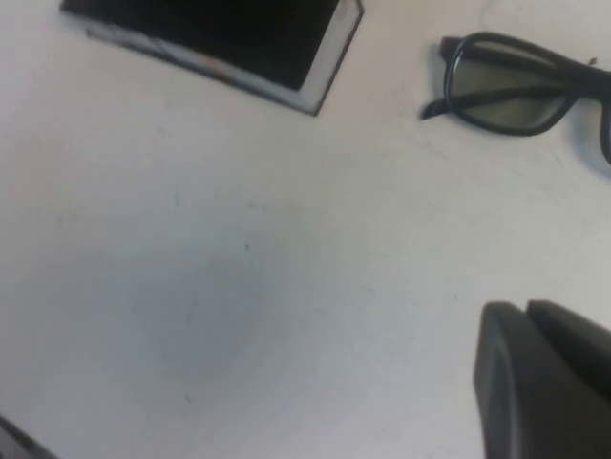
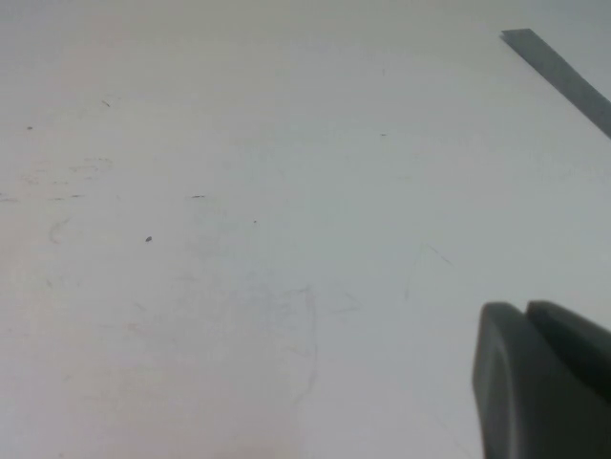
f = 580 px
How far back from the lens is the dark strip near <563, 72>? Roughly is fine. Roughly 19 inches.
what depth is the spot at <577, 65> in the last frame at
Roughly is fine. Roughly 20 inches.
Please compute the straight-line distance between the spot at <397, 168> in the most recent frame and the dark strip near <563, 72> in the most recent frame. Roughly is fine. Roughly 8 inches.
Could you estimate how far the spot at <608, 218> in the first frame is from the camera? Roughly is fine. Roughly 11 inches.
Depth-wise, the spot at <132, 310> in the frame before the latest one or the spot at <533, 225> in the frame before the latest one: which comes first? The spot at <533, 225> in the frame before the latest one.
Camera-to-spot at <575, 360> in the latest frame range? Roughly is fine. Roughly 4 inches.
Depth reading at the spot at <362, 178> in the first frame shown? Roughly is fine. Roughly 12 inches.
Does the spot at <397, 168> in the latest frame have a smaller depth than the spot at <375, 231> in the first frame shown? No.
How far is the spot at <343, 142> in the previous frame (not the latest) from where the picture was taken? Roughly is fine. Roughly 13 inches.
